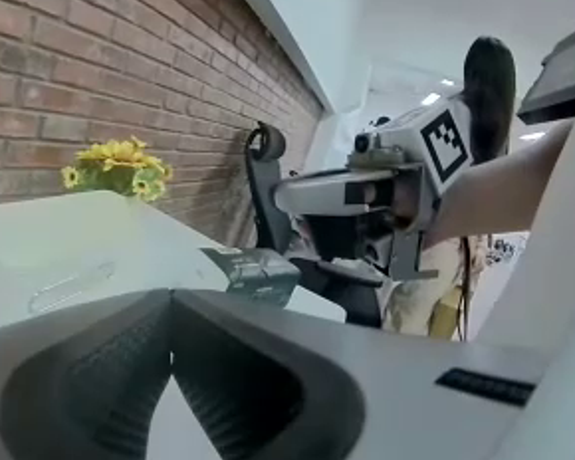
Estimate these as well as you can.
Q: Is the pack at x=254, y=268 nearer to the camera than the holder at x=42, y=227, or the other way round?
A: holder
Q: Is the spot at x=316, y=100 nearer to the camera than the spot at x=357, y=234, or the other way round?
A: spot at x=357, y=234
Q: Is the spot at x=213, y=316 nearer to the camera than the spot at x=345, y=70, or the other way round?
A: spot at x=213, y=316
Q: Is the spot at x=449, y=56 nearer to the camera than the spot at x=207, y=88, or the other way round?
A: spot at x=207, y=88
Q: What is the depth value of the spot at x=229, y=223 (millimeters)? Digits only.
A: 1669
